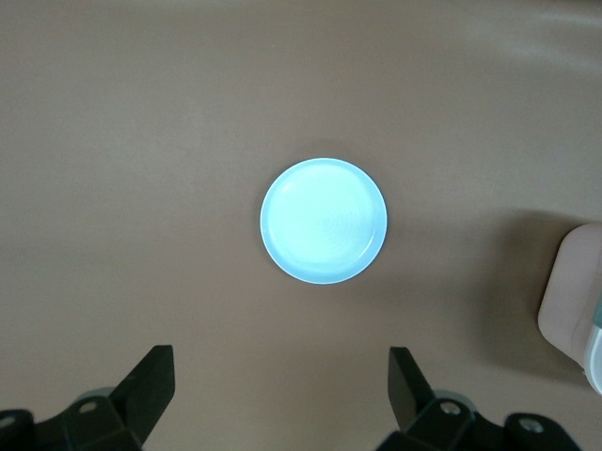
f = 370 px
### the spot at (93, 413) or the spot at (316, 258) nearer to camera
spot at (93, 413)

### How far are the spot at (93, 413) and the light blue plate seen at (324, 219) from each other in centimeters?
46.1

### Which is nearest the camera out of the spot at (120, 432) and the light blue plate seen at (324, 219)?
spot at (120, 432)

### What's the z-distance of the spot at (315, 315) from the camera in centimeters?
57.0

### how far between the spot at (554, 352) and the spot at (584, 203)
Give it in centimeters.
24.2

